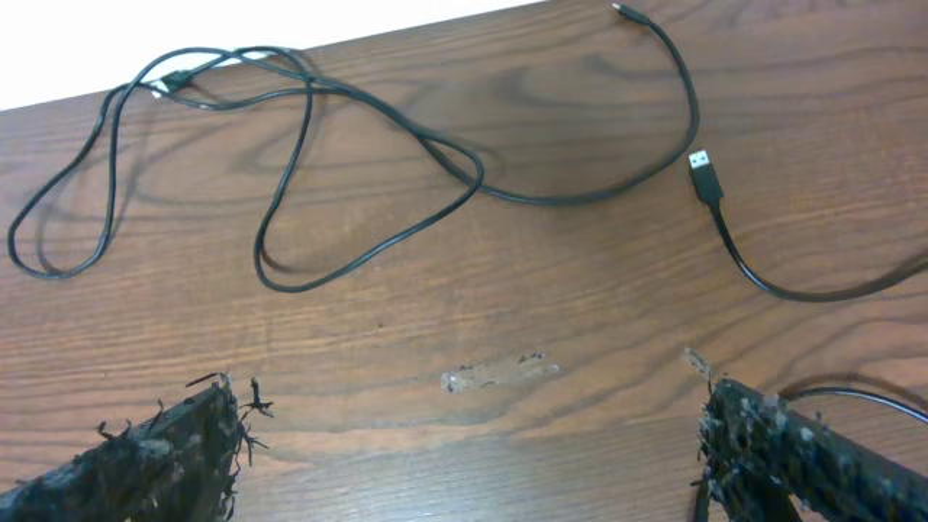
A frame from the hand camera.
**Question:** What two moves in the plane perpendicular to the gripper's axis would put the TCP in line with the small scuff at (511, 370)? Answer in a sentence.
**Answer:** The alignment correction needed for the small scuff at (511, 370) in the gripper's frame is 3.4 centimetres to the right and 13.6 centimetres down.

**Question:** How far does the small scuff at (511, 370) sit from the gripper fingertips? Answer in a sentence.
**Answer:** The straight-line distance between the gripper tips and the small scuff at (511, 370) is 23.9 centimetres.

